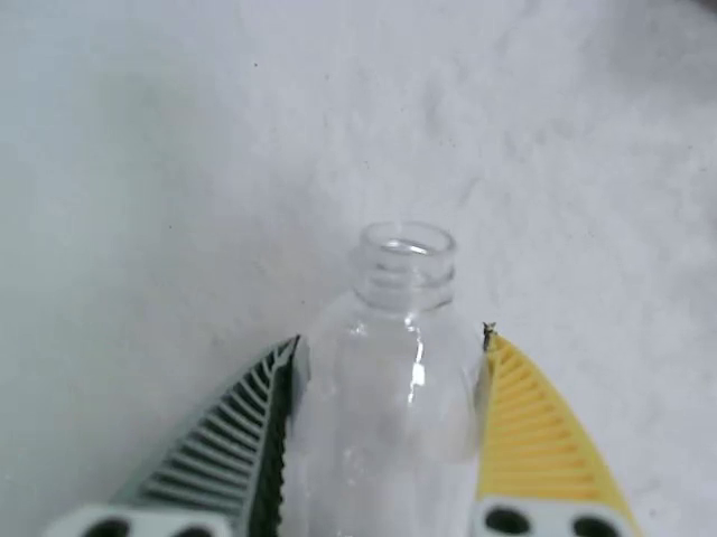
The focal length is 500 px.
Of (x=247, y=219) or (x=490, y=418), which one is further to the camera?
(x=247, y=219)

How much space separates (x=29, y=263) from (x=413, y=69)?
0.524ft

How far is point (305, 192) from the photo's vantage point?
0.176 m

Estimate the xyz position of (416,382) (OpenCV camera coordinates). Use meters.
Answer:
(0.015, 0.029, 0.136)

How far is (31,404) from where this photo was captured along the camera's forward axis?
0.609ft

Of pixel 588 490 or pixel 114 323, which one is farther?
pixel 114 323

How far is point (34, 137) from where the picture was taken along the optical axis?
201 millimetres

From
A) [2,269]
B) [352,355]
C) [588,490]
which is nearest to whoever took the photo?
[588,490]

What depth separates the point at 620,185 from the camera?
0.156 m

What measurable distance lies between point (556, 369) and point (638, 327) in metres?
0.027

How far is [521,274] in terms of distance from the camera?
15.9 centimetres

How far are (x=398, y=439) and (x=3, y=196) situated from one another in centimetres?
18.0

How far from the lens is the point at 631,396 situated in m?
0.148

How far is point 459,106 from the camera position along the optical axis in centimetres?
16.9

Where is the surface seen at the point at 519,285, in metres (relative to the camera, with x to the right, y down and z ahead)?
(0.050, 0.004, 0.158)

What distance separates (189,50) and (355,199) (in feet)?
0.290

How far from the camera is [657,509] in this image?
14.3 centimetres

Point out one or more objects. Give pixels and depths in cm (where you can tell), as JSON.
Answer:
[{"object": "clear bottle", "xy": [392, 392]}, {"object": "table", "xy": [136, 168], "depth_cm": 19.0}]
